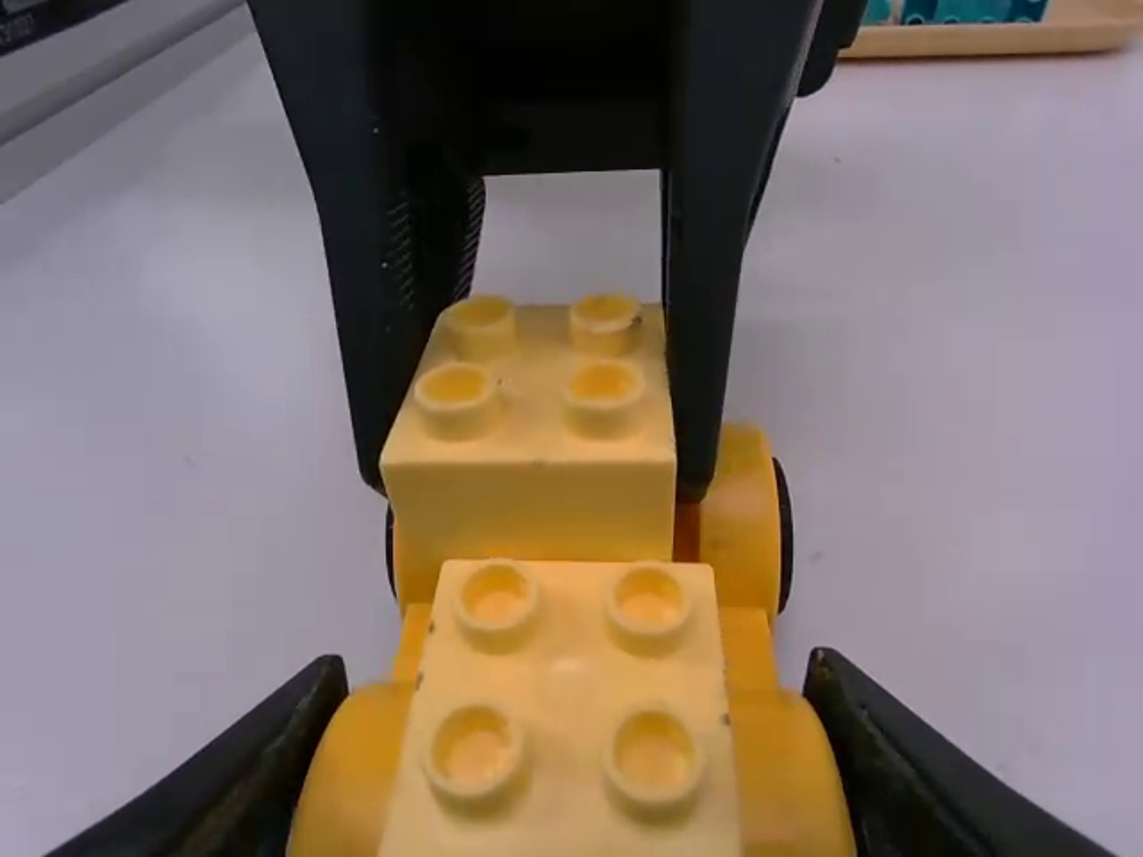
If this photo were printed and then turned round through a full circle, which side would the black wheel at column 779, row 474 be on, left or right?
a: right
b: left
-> a
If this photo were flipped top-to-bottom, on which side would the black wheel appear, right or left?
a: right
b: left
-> a
